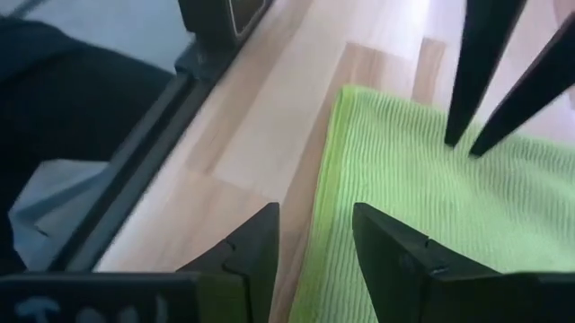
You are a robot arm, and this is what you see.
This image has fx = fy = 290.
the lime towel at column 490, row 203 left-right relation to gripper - Right
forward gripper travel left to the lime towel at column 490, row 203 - 0.7 inches
